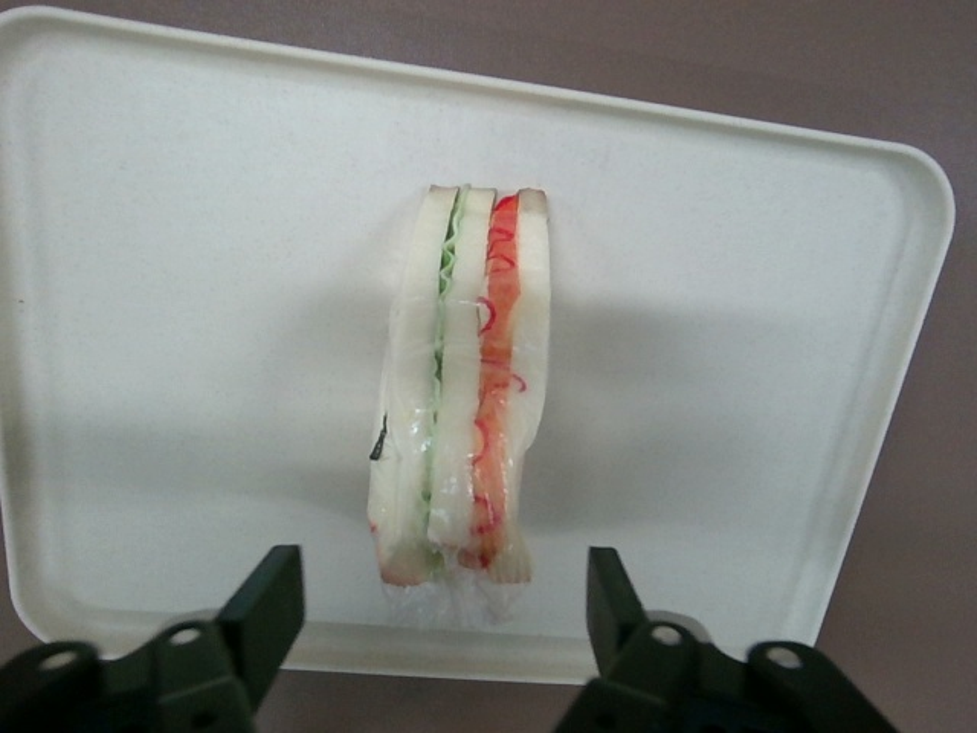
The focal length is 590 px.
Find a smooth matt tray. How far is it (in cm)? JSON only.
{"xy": [183, 304], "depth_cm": 23.5}
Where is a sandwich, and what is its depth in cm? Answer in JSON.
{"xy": [452, 391], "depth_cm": 18.4}
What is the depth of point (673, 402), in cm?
25.8
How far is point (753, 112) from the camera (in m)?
0.227
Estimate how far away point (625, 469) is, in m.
0.266
